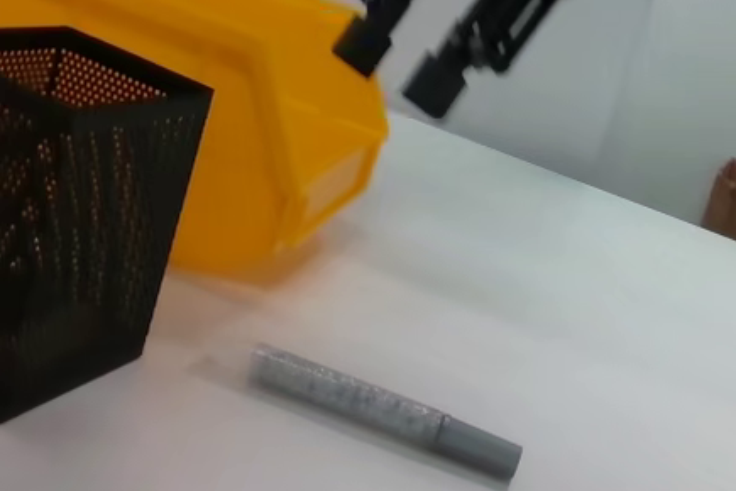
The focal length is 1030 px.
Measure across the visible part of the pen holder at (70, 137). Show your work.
True size ~ 12.9 cm
Opposite edges: (76, 33), (76, 386)
Size in the image = 386 - 33 = 353 px
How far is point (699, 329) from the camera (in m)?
0.603
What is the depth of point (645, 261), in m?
0.692
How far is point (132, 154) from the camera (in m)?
0.339
